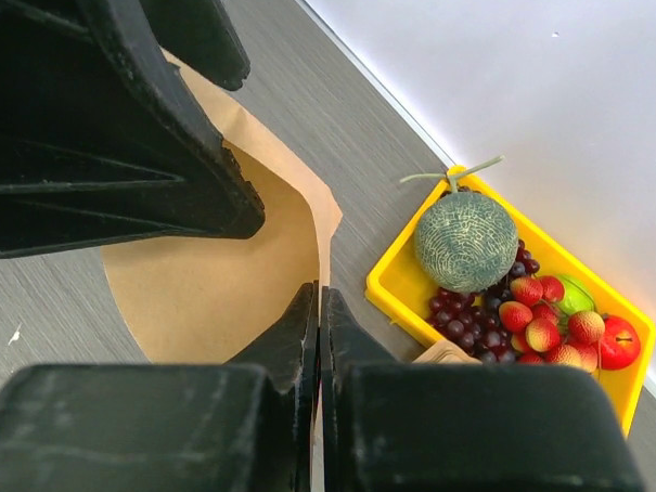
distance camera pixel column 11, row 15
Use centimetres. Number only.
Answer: 6.3
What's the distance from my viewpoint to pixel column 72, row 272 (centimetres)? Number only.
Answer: 47.0
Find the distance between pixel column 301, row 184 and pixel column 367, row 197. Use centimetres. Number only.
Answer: 48.1
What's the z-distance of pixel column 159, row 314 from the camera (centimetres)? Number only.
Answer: 14.8
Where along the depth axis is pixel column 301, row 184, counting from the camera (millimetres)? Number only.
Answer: 145
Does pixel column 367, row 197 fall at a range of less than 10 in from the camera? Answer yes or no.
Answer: no
